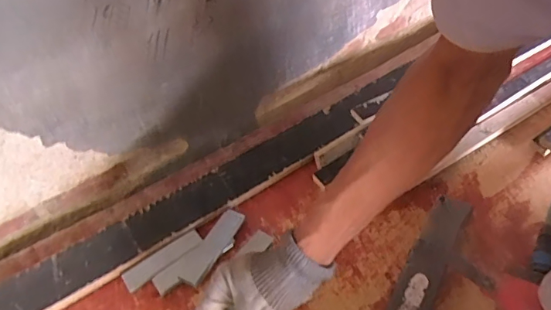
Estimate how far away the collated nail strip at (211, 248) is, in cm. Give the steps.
Edges: (238, 212), (183, 282)
Actual size ≈ 11.5 cm
Size in the image = √((238 − 183)² + (282 − 212)²) = 89 px
Focal length ≈ 450 px
Depth = focal length × actual size / size in the image = 450 × 11.5 / 89 = 58.1 cm
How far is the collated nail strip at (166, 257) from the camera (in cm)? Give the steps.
Edges: (125, 285), (197, 232)
Actual size ≈ 11.4 cm
Size in the image = √((197 − 125)² + (285 − 232)²) = 89 px
Depth = focal length × actual size / size in the image = 450 × 11.4 / 89 = 57.6 cm
